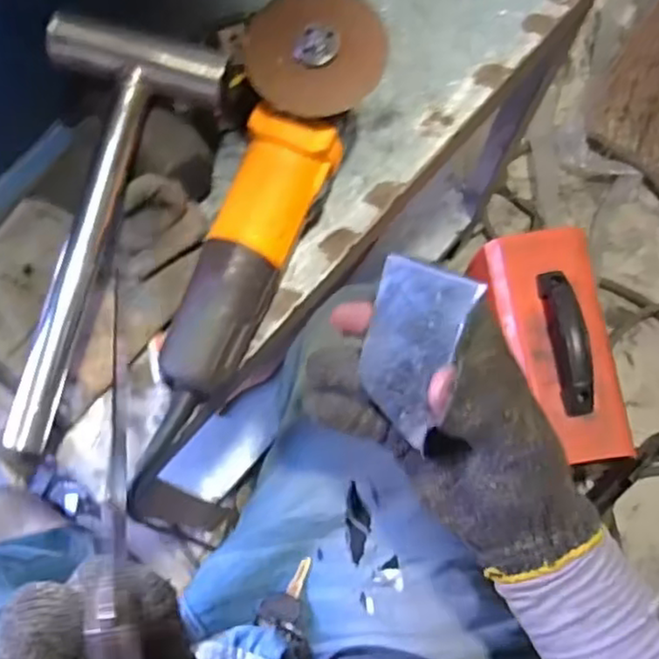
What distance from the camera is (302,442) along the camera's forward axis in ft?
1.74

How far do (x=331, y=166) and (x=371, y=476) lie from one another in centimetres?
22.8

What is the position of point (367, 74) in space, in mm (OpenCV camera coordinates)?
(24, -170, 502)

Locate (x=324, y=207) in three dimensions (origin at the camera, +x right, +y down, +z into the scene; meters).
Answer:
(-0.006, -0.092, 0.560)

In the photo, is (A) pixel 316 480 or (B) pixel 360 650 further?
(A) pixel 316 480

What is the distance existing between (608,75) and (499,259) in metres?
0.49

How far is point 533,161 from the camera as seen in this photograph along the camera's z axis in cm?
117.2

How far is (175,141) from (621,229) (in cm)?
86.9

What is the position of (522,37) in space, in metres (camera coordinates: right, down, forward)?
(0.153, -0.229, 0.604)

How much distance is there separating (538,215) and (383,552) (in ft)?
2.61

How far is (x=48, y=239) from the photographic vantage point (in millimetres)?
500

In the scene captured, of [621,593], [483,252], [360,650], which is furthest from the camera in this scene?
[483,252]

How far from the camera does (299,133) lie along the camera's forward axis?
1.648 ft

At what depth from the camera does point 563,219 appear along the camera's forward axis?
1149mm

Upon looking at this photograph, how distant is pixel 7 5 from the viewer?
1.522ft

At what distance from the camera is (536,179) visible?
1.17 meters

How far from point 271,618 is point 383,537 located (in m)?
0.11

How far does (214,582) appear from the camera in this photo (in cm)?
50.1

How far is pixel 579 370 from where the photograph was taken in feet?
2.79

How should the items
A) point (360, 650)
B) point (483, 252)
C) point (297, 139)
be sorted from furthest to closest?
1. point (483, 252)
2. point (297, 139)
3. point (360, 650)

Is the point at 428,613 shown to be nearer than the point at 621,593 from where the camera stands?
No

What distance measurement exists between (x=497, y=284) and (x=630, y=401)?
1.057 feet
